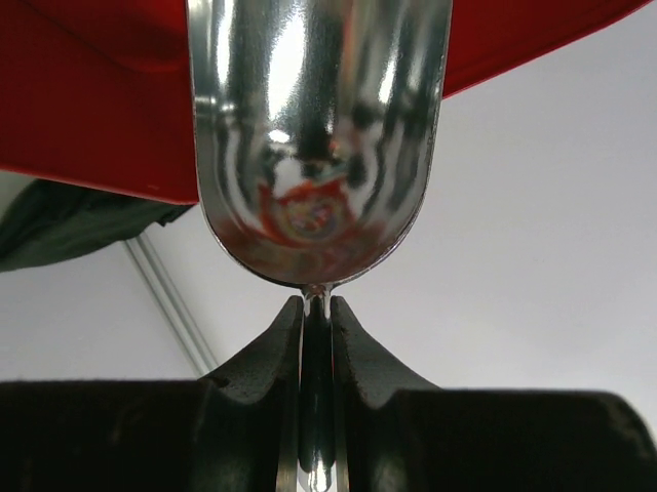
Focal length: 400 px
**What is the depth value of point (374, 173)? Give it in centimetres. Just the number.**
11.3

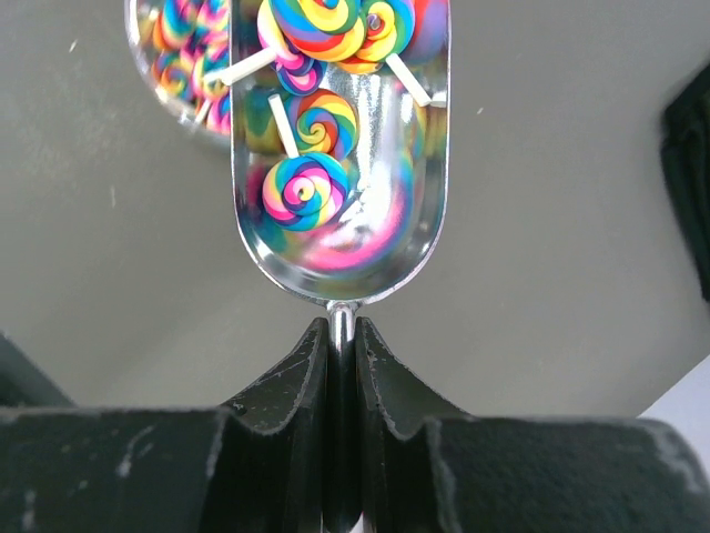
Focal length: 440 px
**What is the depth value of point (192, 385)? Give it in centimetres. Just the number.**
28.2

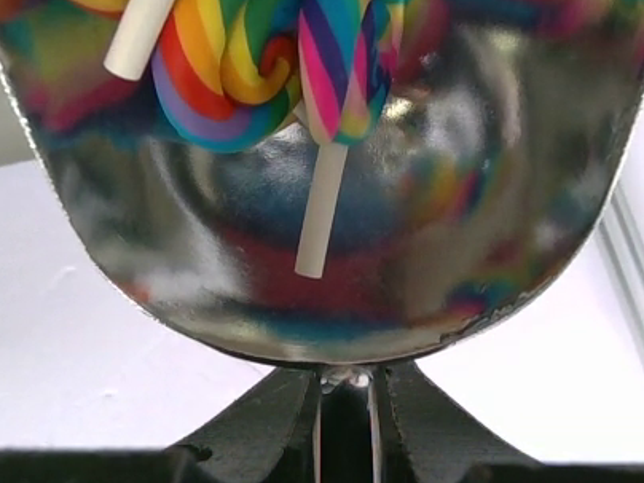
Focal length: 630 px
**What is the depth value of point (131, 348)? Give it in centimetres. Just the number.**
46.7

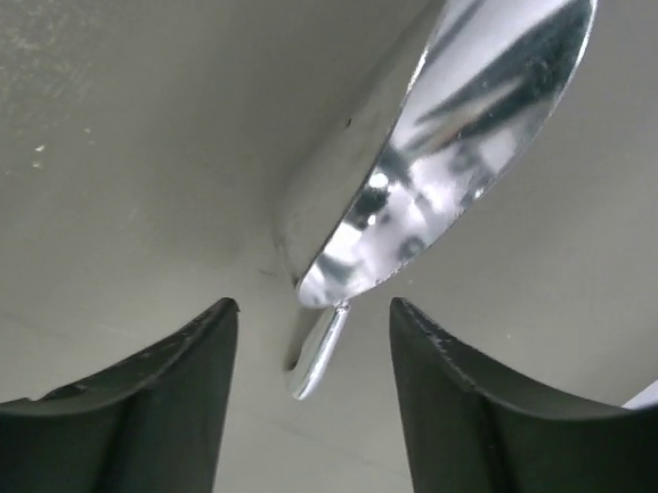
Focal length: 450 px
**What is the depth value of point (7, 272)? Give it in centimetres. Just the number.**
14.8

